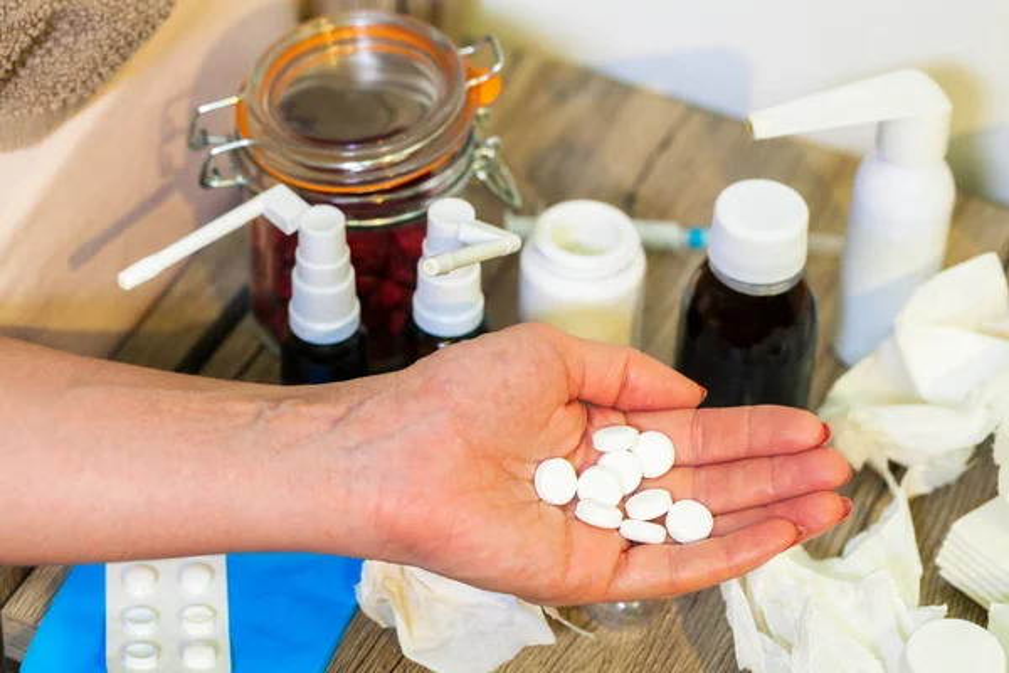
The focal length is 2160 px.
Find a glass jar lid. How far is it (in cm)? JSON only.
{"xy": [360, 103], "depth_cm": 95.4}
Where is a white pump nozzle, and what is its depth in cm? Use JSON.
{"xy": [310, 271], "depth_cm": 89.5}
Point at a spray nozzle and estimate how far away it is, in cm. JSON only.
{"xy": [871, 103], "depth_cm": 91.5}
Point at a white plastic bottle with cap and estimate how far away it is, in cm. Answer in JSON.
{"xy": [882, 196], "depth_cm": 93.9}
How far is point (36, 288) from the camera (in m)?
0.936
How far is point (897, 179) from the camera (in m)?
0.935
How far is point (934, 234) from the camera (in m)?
0.952
